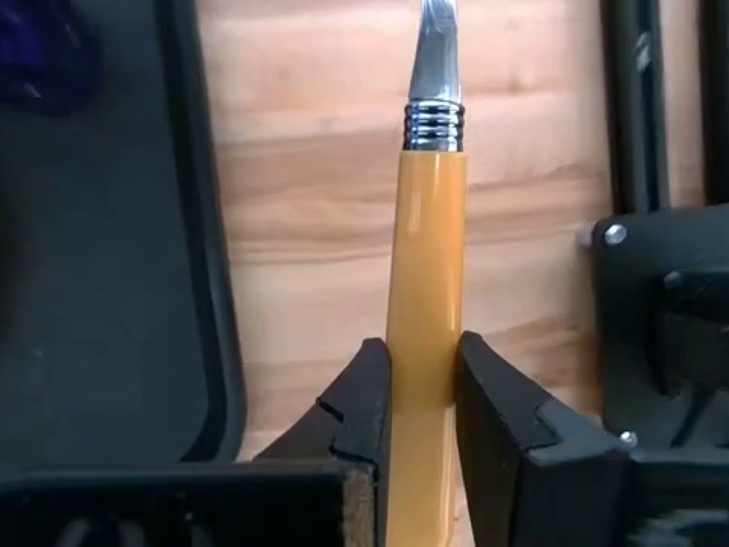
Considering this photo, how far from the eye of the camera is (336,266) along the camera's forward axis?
0.840 feet

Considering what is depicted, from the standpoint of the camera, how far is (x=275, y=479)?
0.03 metres

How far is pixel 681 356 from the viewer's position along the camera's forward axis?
0.22m

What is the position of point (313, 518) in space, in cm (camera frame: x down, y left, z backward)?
(1.7, 0.4, -3.5)

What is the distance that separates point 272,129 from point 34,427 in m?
0.19

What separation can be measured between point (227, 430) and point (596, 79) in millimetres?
262

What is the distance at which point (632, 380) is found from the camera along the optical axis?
251 mm

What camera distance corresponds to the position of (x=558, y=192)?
26.5cm

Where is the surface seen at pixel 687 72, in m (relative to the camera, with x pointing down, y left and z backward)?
(-0.108, -0.174, -0.260)

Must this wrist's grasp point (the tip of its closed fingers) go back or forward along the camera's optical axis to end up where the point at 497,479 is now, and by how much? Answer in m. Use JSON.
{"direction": "back", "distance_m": 0.040}

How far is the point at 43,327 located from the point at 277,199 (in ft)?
0.43

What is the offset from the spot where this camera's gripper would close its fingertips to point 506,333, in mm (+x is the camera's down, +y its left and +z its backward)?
(14, -66, -159)

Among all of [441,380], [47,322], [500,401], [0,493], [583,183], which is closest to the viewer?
[0,493]

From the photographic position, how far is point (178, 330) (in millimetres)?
249

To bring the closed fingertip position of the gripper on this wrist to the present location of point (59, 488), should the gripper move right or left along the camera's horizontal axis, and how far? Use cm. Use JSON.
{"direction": "left", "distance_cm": 3.3}

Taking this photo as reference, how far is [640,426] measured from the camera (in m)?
0.25

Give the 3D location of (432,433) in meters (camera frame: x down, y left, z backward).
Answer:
(0.034, -0.014, -0.103)

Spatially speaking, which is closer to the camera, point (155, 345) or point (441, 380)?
point (441, 380)

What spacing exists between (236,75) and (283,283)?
0.347 feet

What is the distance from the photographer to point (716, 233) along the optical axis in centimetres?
25.0

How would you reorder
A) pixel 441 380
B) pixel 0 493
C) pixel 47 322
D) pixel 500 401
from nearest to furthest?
pixel 0 493 → pixel 500 401 → pixel 441 380 → pixel 47 322

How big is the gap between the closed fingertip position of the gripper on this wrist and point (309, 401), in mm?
164

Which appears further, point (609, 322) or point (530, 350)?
point (530, 350)

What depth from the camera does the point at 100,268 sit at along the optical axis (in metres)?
0.24

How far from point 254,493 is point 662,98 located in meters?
0.29

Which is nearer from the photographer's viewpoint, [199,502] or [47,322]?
[199,502]

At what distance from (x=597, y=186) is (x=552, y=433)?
237 millimetres
